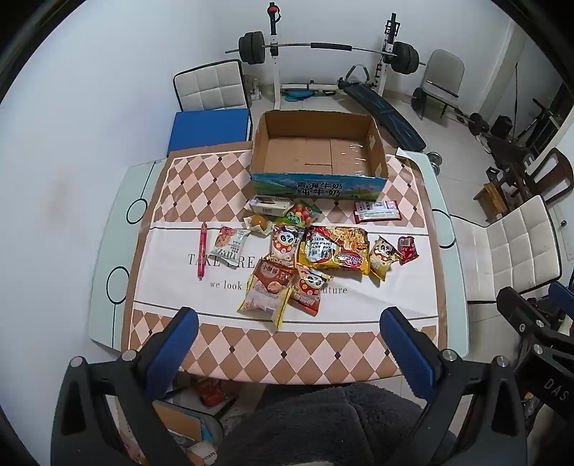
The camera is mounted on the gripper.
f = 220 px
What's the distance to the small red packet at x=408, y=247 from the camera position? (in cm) About 52.6 centimeters from the camera.
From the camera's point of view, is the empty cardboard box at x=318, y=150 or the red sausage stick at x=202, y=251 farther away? The empty cardboard box sits farther back.
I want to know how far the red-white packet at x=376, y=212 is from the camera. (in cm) It's about 56.6 centimeters away.
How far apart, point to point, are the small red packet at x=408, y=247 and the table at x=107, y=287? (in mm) It's about 905 millimeters.
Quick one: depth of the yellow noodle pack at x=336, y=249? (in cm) Roughly 50.5 centimeters from the viewpoint.
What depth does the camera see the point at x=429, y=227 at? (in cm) I'd estimate 55.3 centimeters.
